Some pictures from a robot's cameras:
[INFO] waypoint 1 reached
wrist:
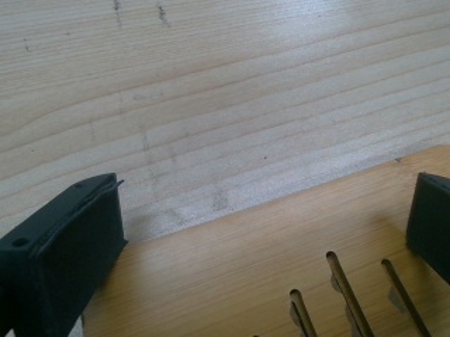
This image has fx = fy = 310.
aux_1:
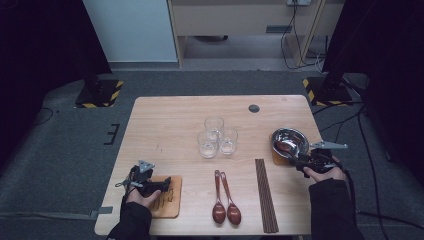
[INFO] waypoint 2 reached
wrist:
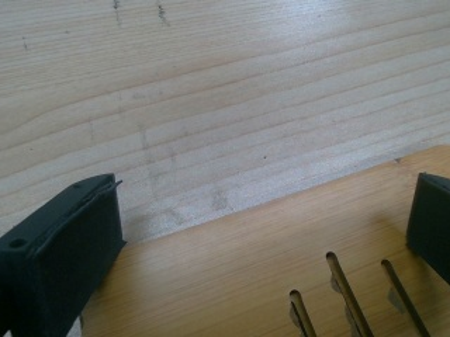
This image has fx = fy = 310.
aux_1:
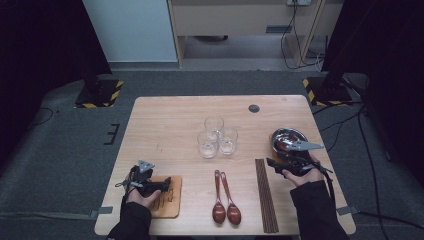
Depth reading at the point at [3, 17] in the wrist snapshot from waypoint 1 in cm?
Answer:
14.7
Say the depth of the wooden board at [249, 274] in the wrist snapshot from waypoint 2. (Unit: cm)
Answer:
9.1
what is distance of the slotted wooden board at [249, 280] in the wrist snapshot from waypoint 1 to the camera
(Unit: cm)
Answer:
9.1
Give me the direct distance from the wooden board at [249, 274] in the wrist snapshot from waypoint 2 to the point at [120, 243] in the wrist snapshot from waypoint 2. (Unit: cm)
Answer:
4.0
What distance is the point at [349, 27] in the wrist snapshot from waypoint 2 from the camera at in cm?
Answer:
14.9
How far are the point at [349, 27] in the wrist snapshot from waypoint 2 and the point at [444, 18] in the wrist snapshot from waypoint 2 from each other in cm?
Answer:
5.2
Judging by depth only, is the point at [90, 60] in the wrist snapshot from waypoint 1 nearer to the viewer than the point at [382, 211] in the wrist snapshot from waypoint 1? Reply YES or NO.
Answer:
NO
